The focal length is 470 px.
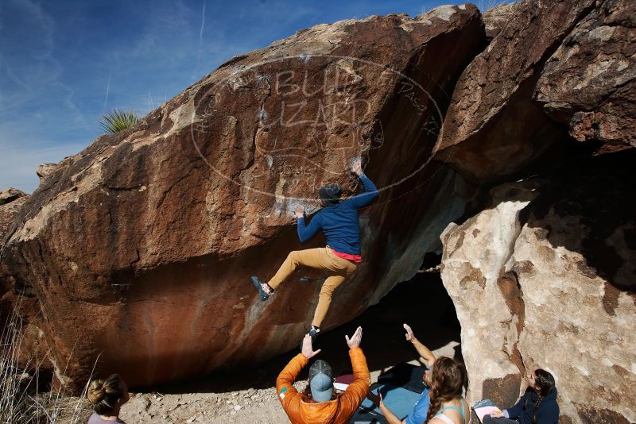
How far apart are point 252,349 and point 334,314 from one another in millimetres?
967

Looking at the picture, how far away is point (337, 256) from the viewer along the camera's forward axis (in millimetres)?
3609

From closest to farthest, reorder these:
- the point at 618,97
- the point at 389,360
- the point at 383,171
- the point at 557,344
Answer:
the point at 618,97
the point at 557,344
the point at 383,171
the point at 389,360

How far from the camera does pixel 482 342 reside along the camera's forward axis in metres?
4.12

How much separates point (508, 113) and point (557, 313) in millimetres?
1789

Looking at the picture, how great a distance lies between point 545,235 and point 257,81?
2783 millimetres

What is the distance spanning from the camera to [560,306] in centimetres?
374

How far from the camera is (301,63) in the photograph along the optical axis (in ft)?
12.8

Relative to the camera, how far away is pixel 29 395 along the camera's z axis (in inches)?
172

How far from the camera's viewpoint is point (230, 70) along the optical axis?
13.3 feet

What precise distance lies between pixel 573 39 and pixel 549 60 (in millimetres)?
221

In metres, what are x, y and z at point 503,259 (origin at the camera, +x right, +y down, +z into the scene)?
(1.71, 0.44, 4.30)

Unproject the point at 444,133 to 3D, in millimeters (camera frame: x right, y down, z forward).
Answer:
(1240, -766, 4555)

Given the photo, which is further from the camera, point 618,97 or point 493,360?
point 493,360

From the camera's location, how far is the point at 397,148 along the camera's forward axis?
4410 mm

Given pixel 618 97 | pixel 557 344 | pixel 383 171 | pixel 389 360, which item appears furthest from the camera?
pixel 389 360

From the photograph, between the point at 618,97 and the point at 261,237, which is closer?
the point at 618,97

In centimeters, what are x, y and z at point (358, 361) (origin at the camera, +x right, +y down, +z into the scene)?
(24, 87, 270)

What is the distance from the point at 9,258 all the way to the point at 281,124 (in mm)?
2966

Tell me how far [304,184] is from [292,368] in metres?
1.74

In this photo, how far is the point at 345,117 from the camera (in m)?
3.95

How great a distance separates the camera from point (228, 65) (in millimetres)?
4238

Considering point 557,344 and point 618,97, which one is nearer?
point 618,97
